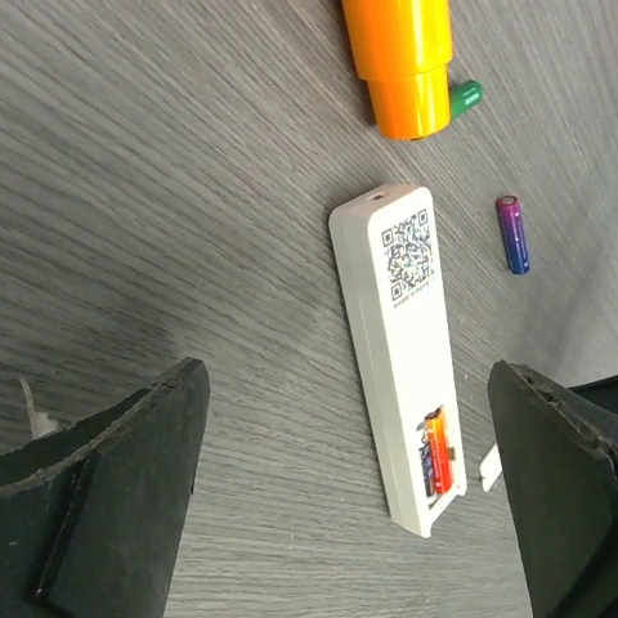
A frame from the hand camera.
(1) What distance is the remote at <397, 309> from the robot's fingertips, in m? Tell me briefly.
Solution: From the fingertips, the distance to the remote at <397, 309> comes to 0.049 m.
